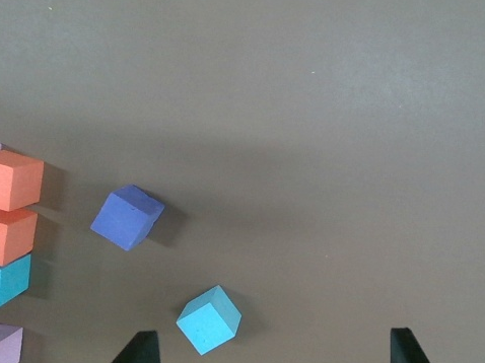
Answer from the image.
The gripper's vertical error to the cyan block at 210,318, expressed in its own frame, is 6.2 inches down.
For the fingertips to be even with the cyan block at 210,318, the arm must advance 14.1 inches.
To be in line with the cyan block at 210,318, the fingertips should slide 4.4 inches to the left.
